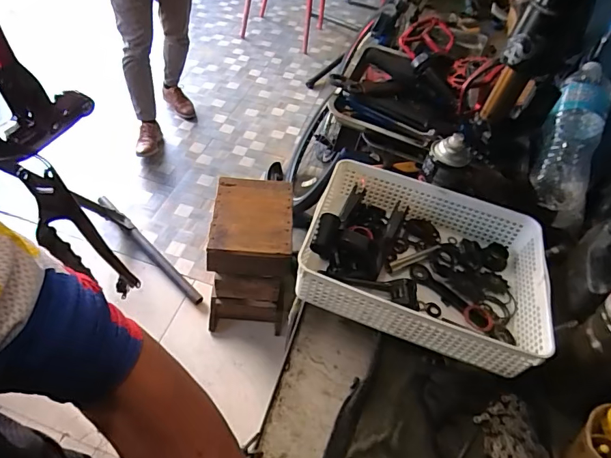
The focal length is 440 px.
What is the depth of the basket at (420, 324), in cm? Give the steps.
Edges: (298, 253), (555, 347)
True span: about 40.8 cm
Apparent span = sqrt((555 - 298)^2 + (347 - 253)^2) = 274 px
Distance from the camera = focal length * true span / apparent span = 440 * 40.8 / 274 = 65.5 cm
